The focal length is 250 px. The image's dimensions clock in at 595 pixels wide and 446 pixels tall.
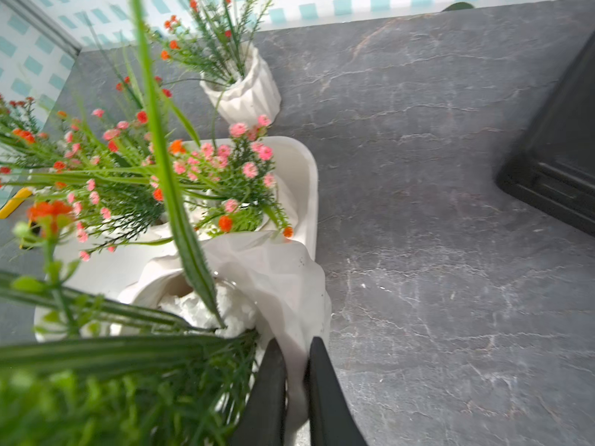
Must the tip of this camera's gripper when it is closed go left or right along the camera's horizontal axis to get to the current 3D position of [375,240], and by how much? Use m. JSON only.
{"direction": "right", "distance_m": 0.087}

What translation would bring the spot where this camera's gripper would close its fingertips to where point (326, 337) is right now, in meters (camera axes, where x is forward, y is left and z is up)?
(0.018, -0.012, 0.000)

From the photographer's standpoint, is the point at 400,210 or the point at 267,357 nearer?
the point at 267,357

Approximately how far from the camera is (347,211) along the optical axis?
303 mm

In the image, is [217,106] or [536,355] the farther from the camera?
[217,106]

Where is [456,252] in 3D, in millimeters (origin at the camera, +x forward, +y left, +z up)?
(258, -164, -28)

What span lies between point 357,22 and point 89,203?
1.358ft

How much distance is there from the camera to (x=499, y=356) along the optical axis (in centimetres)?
22.7

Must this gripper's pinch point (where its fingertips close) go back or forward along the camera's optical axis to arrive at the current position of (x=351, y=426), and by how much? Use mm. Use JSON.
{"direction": "back", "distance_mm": 37}

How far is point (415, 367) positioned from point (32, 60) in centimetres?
96.0

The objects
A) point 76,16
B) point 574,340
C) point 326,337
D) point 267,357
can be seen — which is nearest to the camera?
point 267,357

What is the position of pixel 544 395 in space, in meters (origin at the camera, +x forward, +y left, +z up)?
(0.212, -0.208, -0.135)

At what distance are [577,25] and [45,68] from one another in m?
1.013

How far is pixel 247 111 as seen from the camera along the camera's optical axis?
0.333m

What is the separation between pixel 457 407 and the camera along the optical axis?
0.227 m

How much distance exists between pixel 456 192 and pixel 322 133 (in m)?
0.177

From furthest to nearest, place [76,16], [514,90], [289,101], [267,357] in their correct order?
[76,16]
[289,101]
[514,90]
[267,357]

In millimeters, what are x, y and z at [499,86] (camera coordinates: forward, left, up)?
(286, -236, 148)

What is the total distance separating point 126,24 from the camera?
21.57 inches

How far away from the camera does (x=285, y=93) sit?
0.379m

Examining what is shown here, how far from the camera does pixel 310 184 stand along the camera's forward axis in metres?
0.244

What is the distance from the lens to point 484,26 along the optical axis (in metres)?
0.310

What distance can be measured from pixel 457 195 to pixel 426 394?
18.9 cm

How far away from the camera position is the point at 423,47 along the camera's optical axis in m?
0.328

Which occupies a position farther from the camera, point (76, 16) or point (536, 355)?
point (76, 16)

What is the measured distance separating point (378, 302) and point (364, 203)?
0.106 meters

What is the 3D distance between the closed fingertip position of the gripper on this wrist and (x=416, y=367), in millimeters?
203
